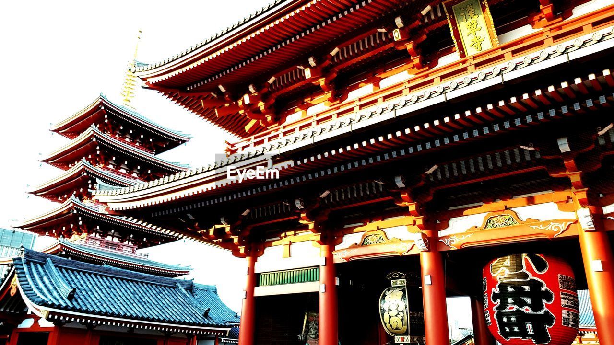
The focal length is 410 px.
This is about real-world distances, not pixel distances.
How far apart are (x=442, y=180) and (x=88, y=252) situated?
21870 millimetres

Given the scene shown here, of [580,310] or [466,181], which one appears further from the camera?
[580,310]

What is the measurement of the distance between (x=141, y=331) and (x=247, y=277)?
26.8ft

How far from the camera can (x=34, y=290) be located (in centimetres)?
1351

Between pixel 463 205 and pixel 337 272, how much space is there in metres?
3.20

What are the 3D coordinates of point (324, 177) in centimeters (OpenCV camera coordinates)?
(35, 10, 811)

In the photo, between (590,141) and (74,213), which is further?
(74,213)

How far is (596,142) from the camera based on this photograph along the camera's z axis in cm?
625

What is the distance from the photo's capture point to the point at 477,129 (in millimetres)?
6410

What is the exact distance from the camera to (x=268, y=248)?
1045 centimetres

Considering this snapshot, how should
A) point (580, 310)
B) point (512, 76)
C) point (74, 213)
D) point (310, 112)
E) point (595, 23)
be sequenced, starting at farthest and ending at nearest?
point (580, 310), point (74, 213), point (310, 112), point (595, 23), point (512, 76)

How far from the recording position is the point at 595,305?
6195mm

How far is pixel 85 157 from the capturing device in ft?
86.5

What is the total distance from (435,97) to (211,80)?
697 centimetres

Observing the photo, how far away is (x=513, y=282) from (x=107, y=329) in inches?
541

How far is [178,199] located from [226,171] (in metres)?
1.86

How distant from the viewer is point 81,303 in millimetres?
14258

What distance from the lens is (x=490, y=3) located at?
8195 millimetres

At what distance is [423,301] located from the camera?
25.9 ft

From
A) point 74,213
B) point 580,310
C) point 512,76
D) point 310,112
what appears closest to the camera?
point 512,76

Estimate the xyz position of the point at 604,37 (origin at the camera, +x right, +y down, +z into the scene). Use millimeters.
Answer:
(3722, -1691, 5098)

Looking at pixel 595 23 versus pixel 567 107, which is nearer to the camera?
pixel 567 107

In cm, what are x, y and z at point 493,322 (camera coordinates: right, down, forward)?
(320, 257, 696)
